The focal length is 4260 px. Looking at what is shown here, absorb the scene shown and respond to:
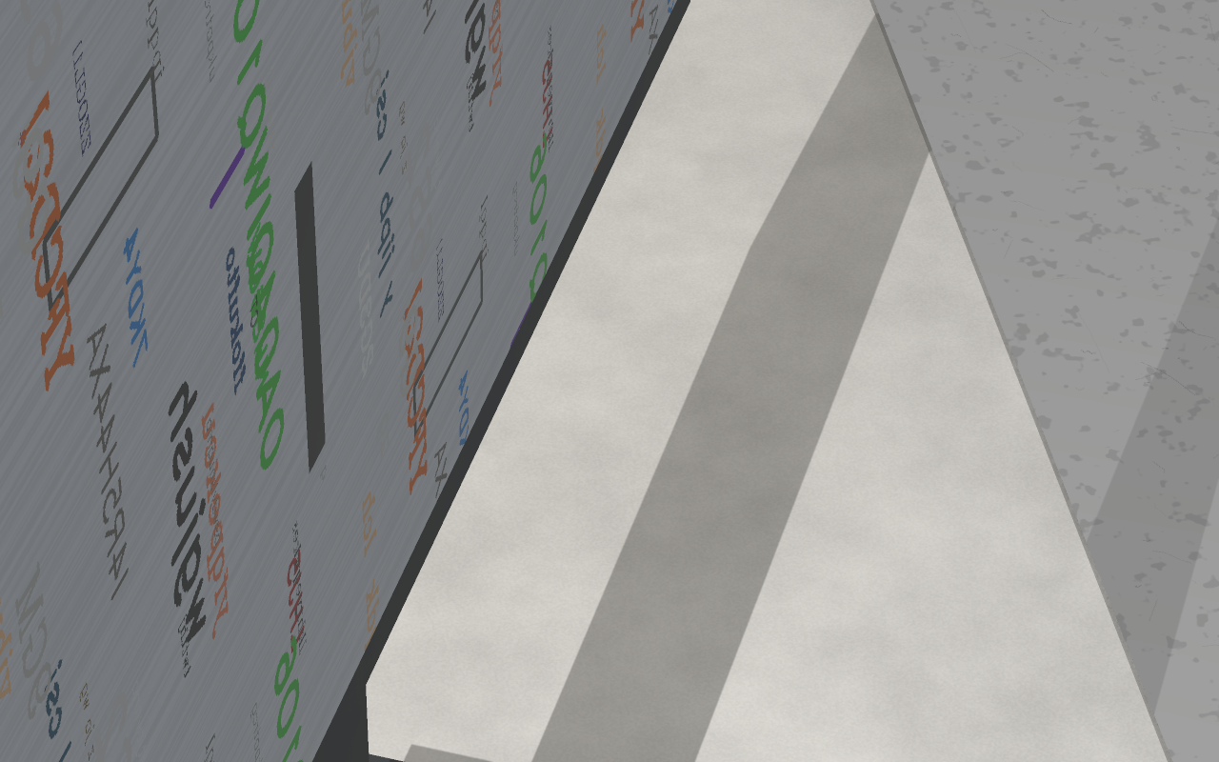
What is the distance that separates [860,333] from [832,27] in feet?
0.483

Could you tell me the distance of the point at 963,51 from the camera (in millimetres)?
2332

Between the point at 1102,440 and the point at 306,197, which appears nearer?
the point at 306,197

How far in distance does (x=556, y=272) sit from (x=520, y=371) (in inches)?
8.06

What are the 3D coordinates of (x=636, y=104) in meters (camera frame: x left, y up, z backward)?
(-0.007, 0.067, -1.040)

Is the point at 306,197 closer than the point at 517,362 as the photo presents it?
Yes

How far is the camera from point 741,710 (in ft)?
3.588

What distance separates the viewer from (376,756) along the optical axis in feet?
3.497

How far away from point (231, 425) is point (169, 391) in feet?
0.130

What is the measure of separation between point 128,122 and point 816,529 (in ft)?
1.618

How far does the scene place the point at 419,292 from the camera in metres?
0.872

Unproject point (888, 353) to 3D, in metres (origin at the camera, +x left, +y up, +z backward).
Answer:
(-0.078, 0.008, -1.201)

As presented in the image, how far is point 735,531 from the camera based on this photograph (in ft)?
3.755

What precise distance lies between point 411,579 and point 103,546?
21.2cm

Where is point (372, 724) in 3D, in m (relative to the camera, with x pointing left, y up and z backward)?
(0.060, -0.088, -1.089)

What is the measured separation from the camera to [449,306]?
898 millimetres

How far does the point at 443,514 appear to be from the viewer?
0.929m

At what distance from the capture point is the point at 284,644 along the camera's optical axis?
2.702 ft

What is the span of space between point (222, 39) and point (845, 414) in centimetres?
48.8

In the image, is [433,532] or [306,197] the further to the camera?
[433,532]

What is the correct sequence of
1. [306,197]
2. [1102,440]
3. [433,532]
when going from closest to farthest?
1. [306,197]
2. [433,532]
3. [1102,440]

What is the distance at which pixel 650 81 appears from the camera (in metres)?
1.051

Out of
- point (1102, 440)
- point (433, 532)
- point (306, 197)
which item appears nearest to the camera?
point (306, 197)
